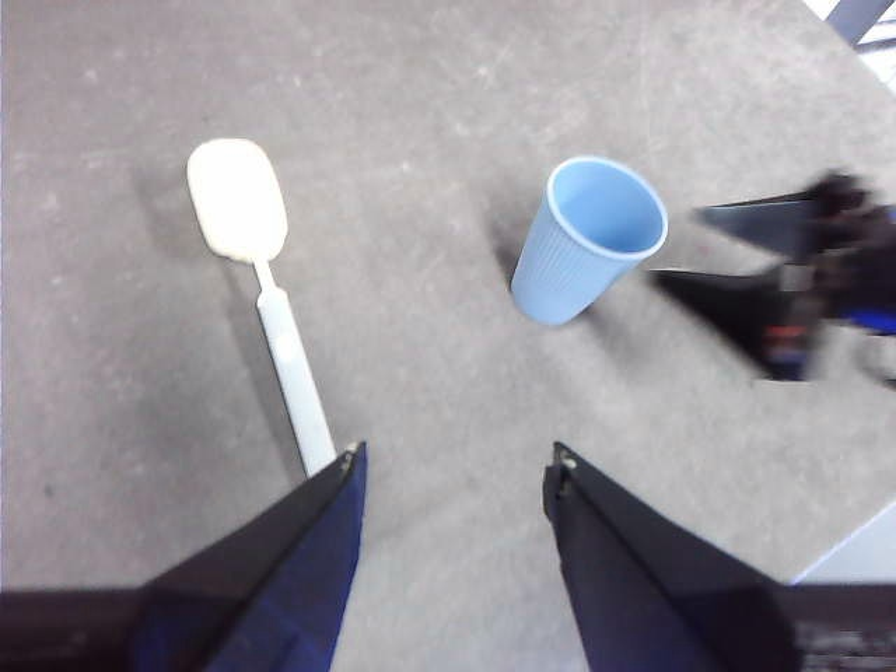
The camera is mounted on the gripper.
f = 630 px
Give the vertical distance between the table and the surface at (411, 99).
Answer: It's 0 millimetres up.
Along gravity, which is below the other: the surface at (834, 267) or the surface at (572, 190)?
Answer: The surface at (572, 190) is lower.
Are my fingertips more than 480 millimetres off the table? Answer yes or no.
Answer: No.
